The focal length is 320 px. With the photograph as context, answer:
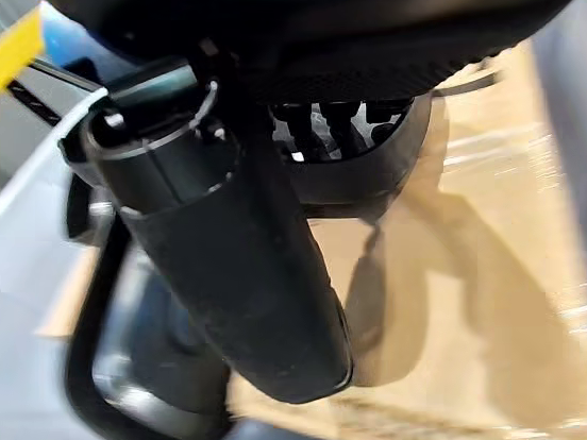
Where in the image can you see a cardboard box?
(476, 271)

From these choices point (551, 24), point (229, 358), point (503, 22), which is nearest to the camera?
point (503, 22)

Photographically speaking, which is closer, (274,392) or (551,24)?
(274,392)

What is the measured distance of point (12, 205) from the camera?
36.6 centimetres

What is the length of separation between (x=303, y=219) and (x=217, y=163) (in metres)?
0.026

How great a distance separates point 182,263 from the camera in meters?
0.063

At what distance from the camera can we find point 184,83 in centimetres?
5.2

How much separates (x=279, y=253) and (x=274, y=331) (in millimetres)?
20

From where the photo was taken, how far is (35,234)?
0.375 meters

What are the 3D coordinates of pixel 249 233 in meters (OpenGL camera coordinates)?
(-0.008, -0.002, -0.062)

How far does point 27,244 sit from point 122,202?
408 millimetres

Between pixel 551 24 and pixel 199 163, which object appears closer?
pixel 199 163

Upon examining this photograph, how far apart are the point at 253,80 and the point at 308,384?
0.253ft

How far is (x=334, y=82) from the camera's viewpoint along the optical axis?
0.064 m

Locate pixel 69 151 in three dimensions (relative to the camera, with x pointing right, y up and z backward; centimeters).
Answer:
(-5.1, 1.6, -7.5)

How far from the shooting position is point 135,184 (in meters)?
0.054

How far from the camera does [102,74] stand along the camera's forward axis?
0.055m

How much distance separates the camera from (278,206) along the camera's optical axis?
65 mm
